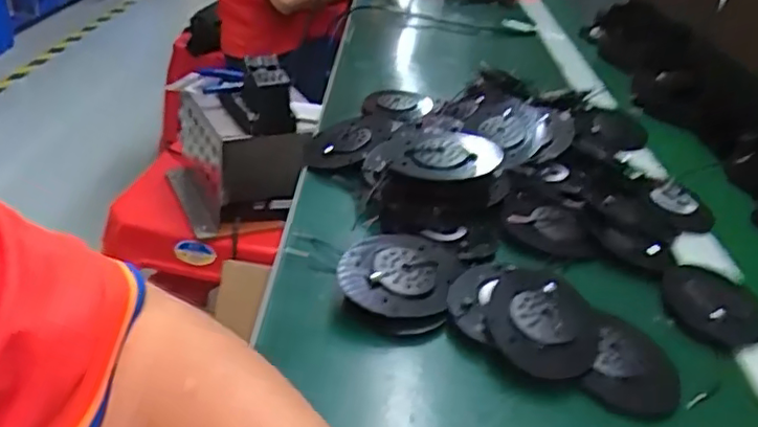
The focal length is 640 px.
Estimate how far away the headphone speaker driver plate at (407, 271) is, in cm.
41.3
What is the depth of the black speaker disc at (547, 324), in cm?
39.1
